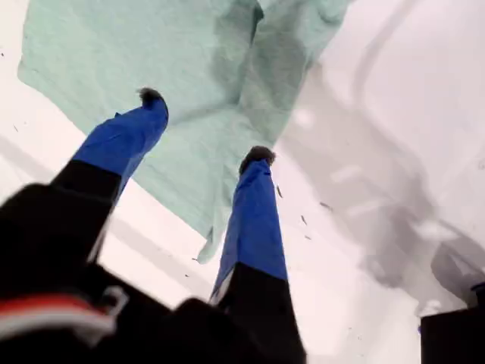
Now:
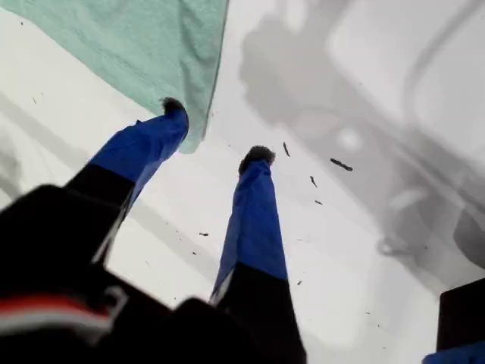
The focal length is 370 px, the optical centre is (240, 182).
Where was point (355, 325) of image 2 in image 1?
[338, 338]
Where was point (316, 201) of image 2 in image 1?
[305, 236]
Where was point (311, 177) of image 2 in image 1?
[302, 216]
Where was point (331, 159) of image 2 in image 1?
[320, 203]
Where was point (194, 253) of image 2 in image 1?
[186, 275]
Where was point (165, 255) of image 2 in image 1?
[156, 278]
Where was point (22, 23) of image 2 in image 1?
out of view
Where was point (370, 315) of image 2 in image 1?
[352, 330]
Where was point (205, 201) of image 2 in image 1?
[197, 231]
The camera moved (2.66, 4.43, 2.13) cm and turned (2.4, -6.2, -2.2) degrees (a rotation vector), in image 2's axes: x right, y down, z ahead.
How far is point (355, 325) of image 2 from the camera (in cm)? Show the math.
Same point in image 1: (338, 338)
Lens distortion: small
With the camera's turn undone = (338, 338) rotated by (-2.4, 6.2, 2.2) degrees = (378, 367)
Parallax in y = 367 − 325 = 42 px
Pixels from centre = 367 − 182 = 185 px
Depth = (focal length × move down − pixels from centre × move ahead) ÷ parallax = (370 × 4.43 − 185 × 2.13) ÷ 42 = (1639.1 − 394.05) ÷ 42 = 1245.05 ÷ 42 = 29.6 cm
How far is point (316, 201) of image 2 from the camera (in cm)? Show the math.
Same point in image 1: (305, 236)
Lens distortion: small
With the camera's turn undone = (305, 236) rotated by (-2.4, 6.2, 2.2) degrees = (345, 257)
Parallax in y = 257 − 201 = 56 px
Pixels from centre = 257 − 182 = 75 px
Depth = (focal length × move down − pixels from centre × move ahead) ÷ parallax = (370 × 4.43 − 75 × 2.13) ÷ 56 = (1639.1 − 159.75) ÷ 56 = 1479.35 ÷ 56 = 26.4 cm
